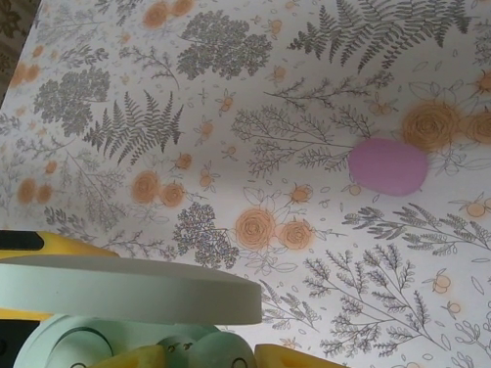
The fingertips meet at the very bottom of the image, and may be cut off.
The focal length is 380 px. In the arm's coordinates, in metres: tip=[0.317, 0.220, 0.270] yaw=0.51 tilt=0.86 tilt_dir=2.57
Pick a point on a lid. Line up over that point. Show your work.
Lid: pixel (118, 289)
Where the gripper would land: (209, 362)
Gap right in the picture ≈ -0.001 m
Gap up in the picture ≈ 0.015 m
Picture right, in the arm's axes = (cos(yaw), sin(yaw)) = (cos(0.51), sin(0.51)) = (0.873, 0.488)
Picture up, in the arm's axes = (-sin(yaw), cos(yaw)) = (-0.488, 0.873)
Move = gap right × picture right + gap up × picture up = -0.001 × (0.873, 0.488) + 0.015 × (-0.488, 0.873) = (-0.008, 0.013) m
Target = tip + move = (0.317, 0.220) + (-0.008, 0.013) = (0.309, 0.233) m
Distance to move = √((-0.008)² + 0.013²) = 0.015 m
Lined up to begin with (within 0.02 m)? 0.015 < 0.02, so yes
